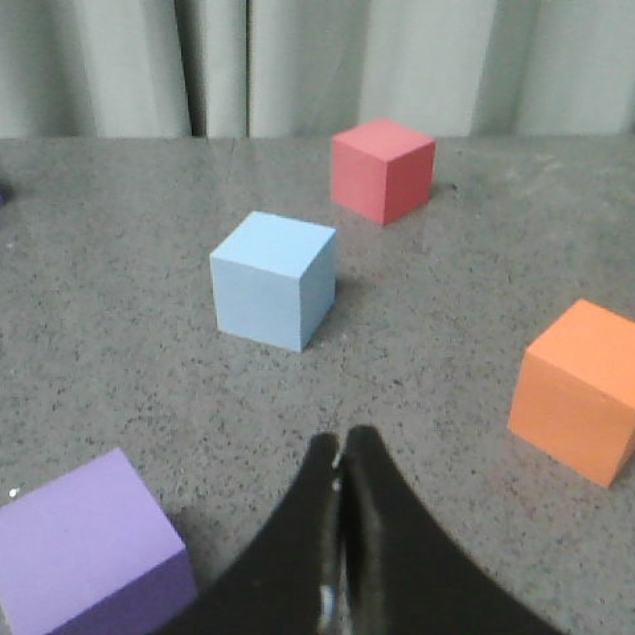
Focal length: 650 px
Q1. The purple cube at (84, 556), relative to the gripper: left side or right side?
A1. Left

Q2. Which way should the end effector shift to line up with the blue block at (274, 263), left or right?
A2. Left

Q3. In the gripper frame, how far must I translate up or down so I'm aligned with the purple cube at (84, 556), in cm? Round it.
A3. Down 10 cm

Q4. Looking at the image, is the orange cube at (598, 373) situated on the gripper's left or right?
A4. Right

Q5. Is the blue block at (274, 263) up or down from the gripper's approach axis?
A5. Down

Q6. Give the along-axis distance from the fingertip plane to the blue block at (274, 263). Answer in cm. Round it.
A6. 27 cm

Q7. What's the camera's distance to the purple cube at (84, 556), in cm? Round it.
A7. 24 cm

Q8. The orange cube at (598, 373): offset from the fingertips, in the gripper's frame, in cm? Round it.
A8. Right 12 cm / down 7 cm / forward 19 cm

